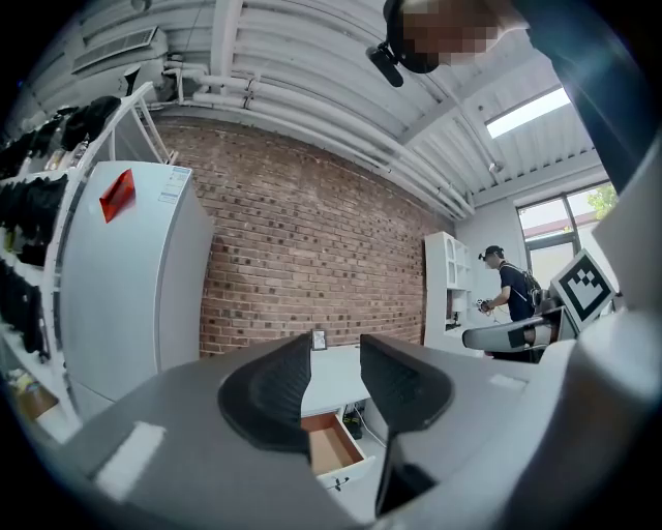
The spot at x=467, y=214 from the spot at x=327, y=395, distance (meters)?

3.048 m

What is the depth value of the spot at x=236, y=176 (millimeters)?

958 mm

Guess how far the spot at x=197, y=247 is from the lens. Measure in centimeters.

59.7 cm

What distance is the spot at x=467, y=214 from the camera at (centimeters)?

207.6 cm

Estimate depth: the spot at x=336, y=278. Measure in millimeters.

1214 mm

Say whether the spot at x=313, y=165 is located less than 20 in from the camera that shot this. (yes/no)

No

